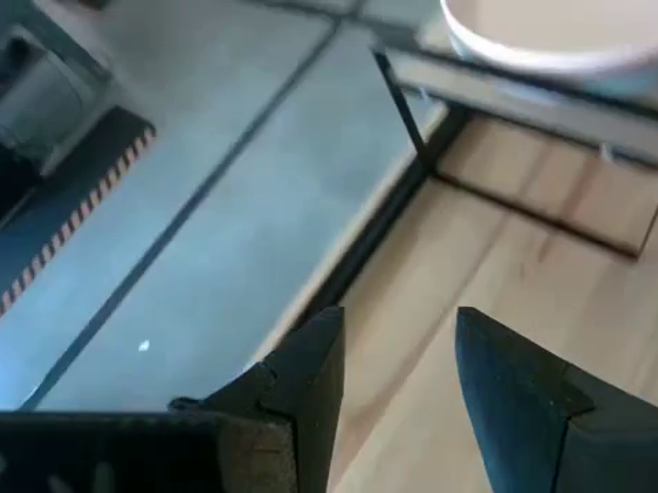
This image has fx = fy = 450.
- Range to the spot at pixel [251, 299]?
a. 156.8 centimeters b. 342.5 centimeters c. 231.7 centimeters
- a. 156.8 centimeters
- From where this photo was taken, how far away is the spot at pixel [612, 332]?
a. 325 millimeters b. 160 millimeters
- a. 325 millimeters
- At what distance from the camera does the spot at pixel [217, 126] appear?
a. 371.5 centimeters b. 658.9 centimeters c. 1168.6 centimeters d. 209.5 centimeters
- d. 209.5 centimeters
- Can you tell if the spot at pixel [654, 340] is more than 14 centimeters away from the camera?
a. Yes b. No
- a. Yes
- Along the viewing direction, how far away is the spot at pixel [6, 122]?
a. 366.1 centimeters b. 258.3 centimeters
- b. 258.3 centimeters
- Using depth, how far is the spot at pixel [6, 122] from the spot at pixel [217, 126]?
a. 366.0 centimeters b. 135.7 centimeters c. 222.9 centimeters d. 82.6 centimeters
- b. 135.7 centimeters
